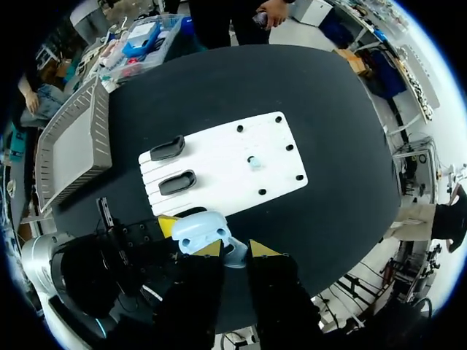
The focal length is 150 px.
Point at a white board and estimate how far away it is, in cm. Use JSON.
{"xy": [216, 152], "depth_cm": 26.6}
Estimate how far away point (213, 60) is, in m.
0.280
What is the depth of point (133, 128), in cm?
25.7
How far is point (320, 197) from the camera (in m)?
0.296
